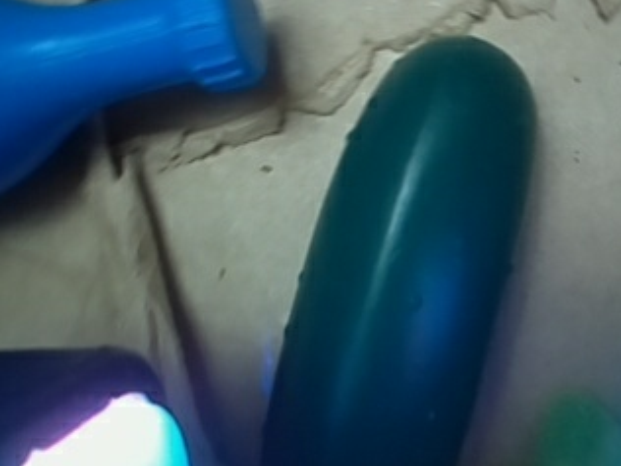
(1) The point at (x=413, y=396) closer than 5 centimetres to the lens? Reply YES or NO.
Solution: NO
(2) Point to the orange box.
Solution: I don't see an orange box.
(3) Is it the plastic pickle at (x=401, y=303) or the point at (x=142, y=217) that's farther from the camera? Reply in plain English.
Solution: The point at (x=142, y=217), it's more distant.
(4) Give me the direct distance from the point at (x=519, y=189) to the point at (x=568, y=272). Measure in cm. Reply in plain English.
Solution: It's about 1.8 centimetres.
